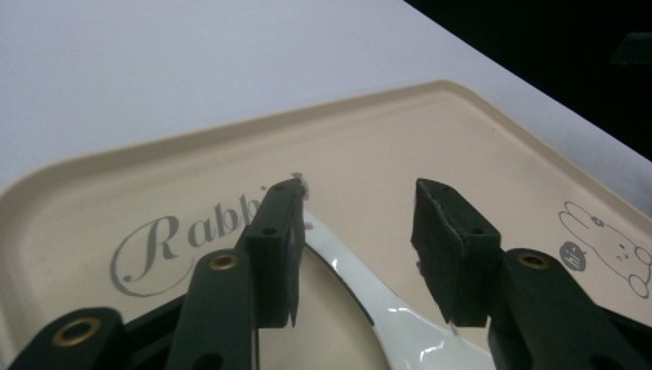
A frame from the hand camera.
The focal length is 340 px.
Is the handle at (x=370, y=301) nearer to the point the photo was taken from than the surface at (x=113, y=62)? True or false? true
